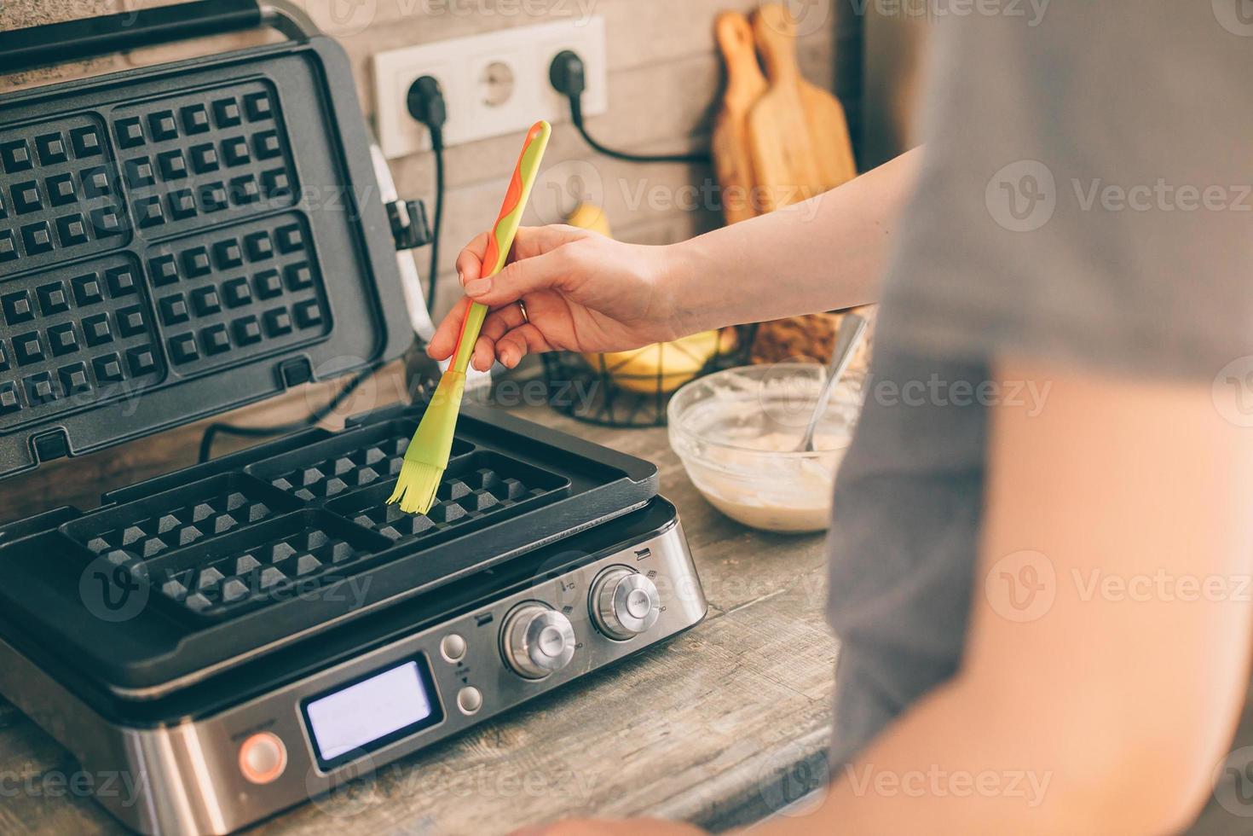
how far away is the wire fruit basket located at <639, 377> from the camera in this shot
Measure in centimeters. Close to 143.1 centimeters.
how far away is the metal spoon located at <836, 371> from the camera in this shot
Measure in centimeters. Close to 129.4 centimeters.
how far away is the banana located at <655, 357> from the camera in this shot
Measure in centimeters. Close to 142.5 centimeters.
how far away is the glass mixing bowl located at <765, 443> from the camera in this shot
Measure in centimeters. Close to 133.0 centimeters.
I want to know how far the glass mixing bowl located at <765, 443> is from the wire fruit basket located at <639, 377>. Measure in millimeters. Roughly 144 millimeters.
